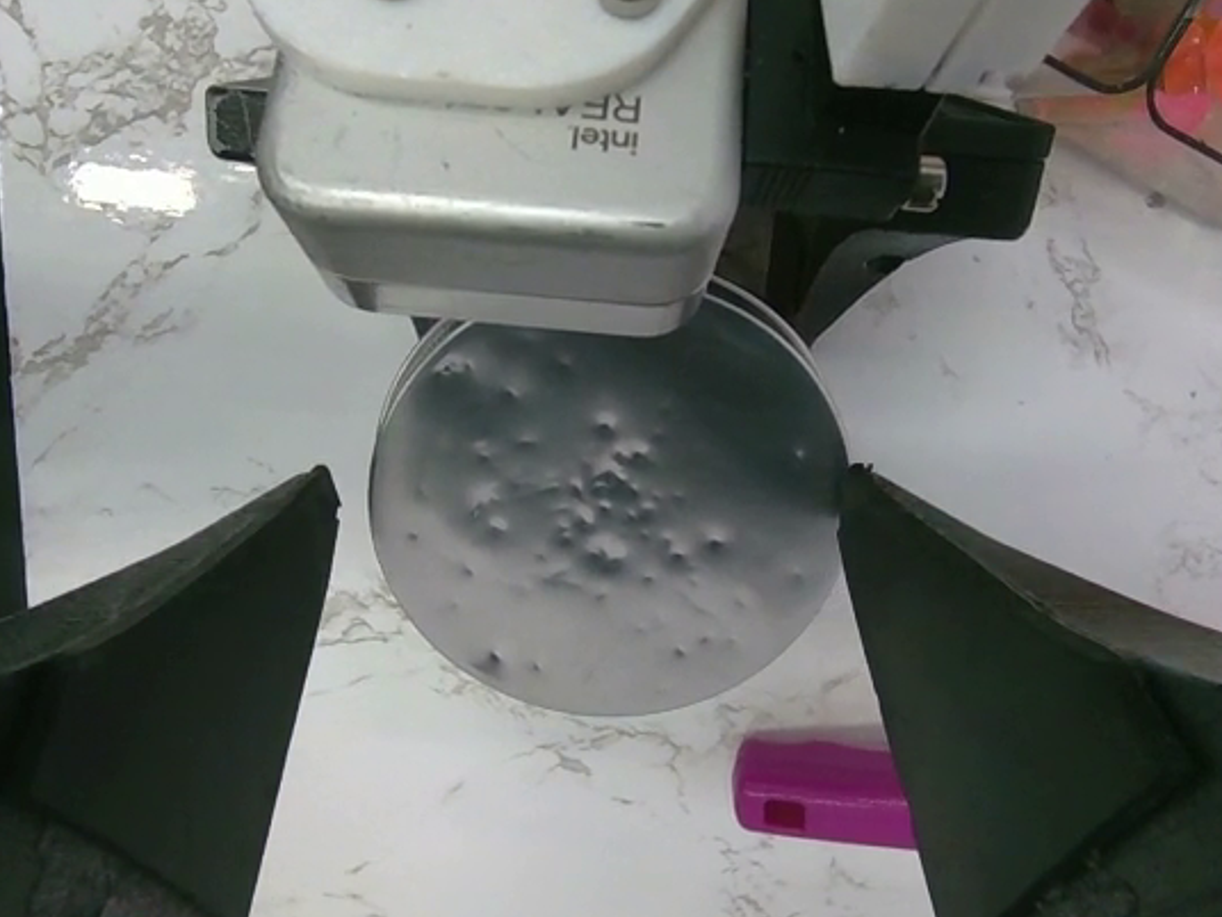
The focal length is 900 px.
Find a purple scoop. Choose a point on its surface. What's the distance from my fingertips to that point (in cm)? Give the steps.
Where the fingertips would meet: at (584, 508), depth ≈ 14.9 cm
Purple scoop: at (819, 790), depth ≈ 26.1 cm
Ahead = object depth - fingertip depth = 26.1 - 14.9 = 11.2 cm
Right of the fingertips ≈ 6.8 cm
Down from the fingertips ≈ 9.9 cm
Total distance = √(ahead² + right² + down²) = √(11.2² + 6.8² + 9.9²) = 16.4 cm
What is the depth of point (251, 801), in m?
0.115
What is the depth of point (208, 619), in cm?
10.2
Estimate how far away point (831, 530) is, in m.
0.154
